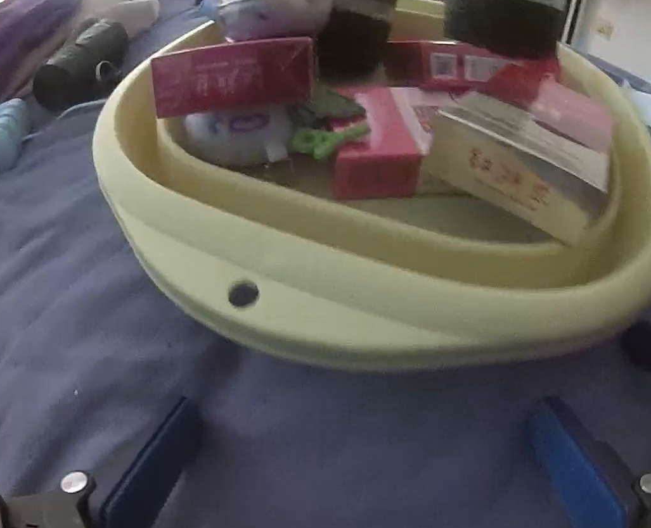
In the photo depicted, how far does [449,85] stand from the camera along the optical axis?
0.163 metres

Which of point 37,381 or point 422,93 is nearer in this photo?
point 37,381

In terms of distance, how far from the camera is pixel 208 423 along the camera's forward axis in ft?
0.333

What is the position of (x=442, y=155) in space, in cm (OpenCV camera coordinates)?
(4.1, -3.9, 12.9)

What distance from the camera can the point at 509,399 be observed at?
0.104m

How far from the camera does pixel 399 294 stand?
0.265ft

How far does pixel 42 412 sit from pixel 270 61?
0.144 m

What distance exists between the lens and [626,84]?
0.232 meters

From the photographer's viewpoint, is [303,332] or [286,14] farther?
[286,14]

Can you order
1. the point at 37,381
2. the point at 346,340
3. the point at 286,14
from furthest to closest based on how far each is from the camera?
1. the point at 286,14
2. the point at 37,381
3. the point at 346,340

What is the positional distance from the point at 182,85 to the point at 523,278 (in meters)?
0.139

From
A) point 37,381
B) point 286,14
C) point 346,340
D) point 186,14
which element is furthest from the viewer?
point 186,14

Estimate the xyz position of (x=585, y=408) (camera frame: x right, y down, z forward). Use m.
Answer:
(0.084, 0.047, 0.098)

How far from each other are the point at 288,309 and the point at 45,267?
124 mm

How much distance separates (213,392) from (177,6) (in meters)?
0.468

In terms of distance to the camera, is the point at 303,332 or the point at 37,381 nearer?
the point at 303,332

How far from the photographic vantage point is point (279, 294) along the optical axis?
8.5 cm

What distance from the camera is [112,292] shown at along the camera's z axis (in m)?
0.125

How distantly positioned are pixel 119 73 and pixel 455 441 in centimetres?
32.0

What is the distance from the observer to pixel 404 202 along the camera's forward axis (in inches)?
5.74

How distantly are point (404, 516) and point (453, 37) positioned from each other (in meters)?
0.201

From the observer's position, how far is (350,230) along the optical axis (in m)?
0.118

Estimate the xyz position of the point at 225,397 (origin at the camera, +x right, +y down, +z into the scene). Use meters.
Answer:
(-0.030, 0.039, 0.106)
